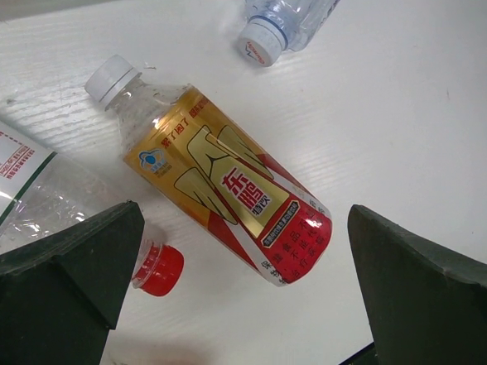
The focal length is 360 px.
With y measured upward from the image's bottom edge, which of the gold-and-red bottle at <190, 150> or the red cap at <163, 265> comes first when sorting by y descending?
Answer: the gold-and-red bottle
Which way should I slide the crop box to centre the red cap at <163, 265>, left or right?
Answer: left
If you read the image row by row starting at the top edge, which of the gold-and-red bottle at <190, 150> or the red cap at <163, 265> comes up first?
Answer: the gold-and-red bottle
